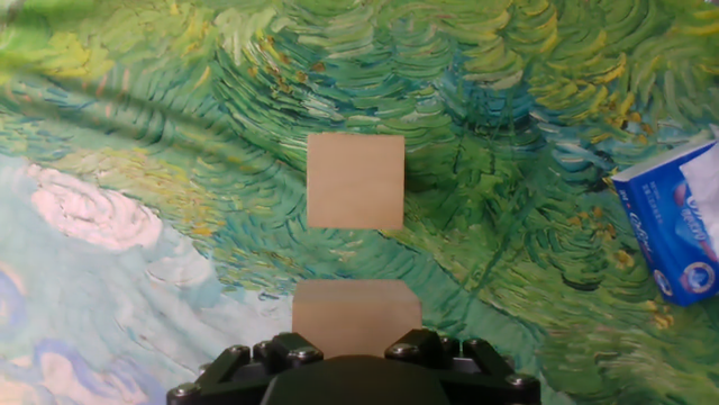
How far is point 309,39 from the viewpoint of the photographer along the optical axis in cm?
53.9

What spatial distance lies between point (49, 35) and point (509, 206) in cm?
52.4

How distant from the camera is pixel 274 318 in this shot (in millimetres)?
555

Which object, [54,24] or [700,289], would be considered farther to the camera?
[54,24]

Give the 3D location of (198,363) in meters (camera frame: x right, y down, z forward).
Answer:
(-0.181, 0.182, 0.559)

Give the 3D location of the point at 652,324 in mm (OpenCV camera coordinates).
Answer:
(309, 135, 545)

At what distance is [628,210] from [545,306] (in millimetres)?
131

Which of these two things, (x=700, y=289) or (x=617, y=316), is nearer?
(x=700, y=289)

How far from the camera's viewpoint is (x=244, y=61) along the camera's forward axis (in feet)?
1.778

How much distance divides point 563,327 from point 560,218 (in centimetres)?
11.8

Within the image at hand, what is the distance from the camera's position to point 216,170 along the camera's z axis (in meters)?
0.548

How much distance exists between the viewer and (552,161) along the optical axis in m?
0.539

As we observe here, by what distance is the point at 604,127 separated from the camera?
536mm

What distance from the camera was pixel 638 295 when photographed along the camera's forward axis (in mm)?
544

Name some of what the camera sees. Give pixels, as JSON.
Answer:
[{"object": "held block", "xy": [356, 306]}]

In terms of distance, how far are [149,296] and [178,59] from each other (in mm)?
258

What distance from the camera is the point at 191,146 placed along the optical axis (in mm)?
546
